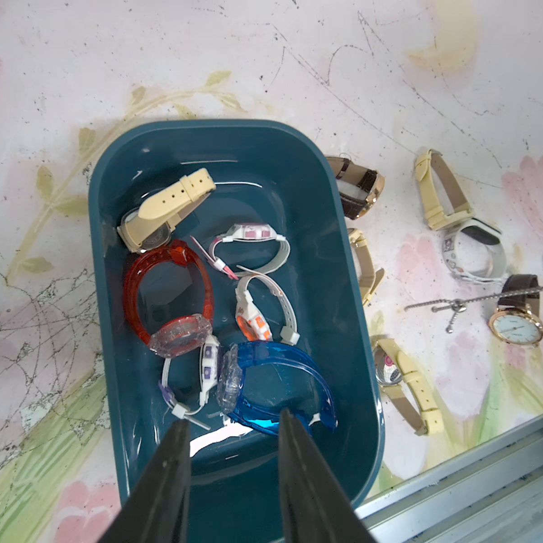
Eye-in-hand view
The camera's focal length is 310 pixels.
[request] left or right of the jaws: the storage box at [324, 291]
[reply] right
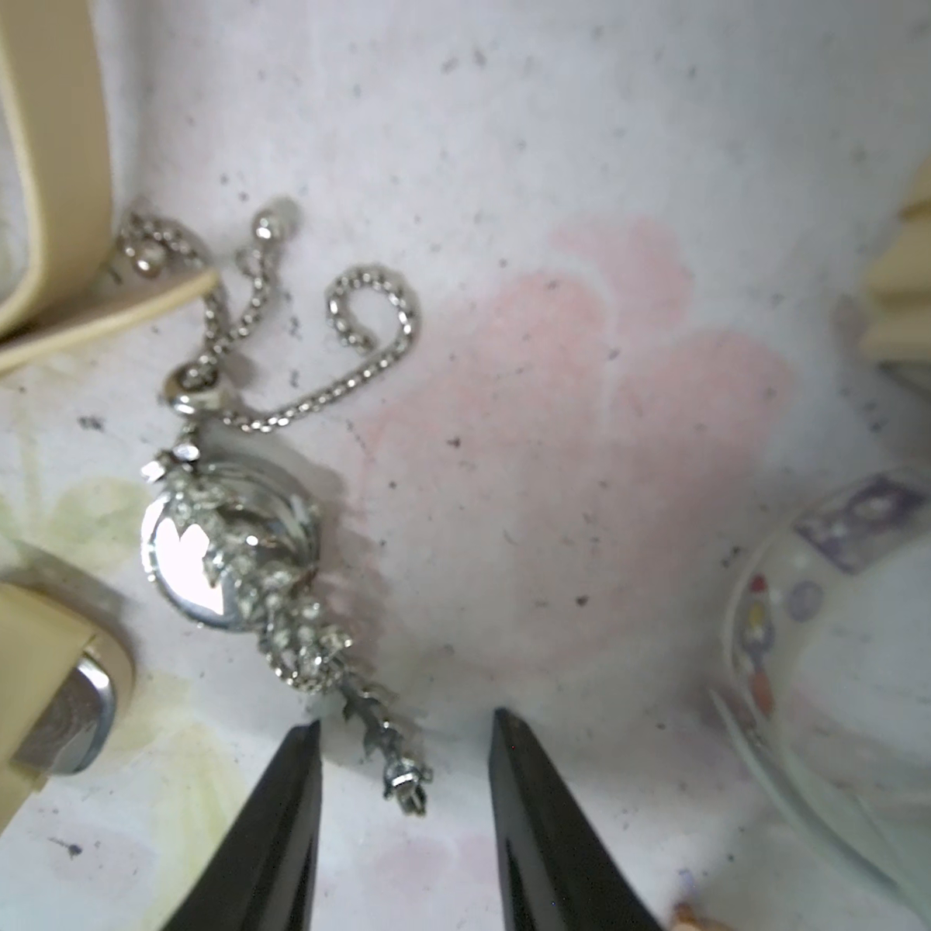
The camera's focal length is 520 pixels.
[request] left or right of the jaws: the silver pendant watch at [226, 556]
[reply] left
